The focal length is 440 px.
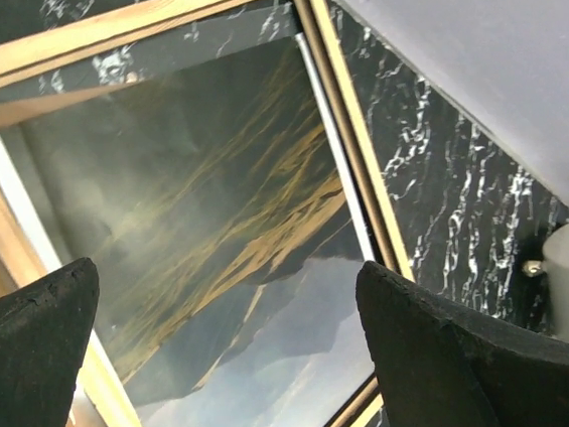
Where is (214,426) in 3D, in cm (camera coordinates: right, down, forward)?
(-6.0, 18.1, 36.1)

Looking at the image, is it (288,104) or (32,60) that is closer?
(32,60)

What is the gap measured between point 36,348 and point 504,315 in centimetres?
70.8

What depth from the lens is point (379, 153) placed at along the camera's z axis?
19.31 inches

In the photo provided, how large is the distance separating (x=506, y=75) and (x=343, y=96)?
230 mm

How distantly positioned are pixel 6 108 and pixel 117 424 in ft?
0.76

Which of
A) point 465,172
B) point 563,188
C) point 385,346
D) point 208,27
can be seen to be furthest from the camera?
point 563,188

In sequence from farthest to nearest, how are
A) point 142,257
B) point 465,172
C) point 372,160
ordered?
point 465,172
point 372,160
point 142,257

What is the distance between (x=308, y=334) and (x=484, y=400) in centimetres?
35.9

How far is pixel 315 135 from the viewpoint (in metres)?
0.42

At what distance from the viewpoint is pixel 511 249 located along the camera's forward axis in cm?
68.4

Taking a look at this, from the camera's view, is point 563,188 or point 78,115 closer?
point 78,115

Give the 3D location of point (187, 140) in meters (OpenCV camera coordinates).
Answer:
(-0.077, -0.058, 0.340)

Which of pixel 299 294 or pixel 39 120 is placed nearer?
pixel 39 120

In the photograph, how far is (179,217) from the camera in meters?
0.34

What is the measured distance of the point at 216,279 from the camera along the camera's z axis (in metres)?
0.36

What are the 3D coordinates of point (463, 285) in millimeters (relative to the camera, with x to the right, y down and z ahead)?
(236, 96, 607)

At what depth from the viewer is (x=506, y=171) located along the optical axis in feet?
2.18

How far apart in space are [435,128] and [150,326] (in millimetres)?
412

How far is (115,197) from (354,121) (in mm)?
242

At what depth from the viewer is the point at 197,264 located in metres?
0.35

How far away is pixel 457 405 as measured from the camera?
8.8 centimetres

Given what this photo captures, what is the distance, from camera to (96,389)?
0.29 meters
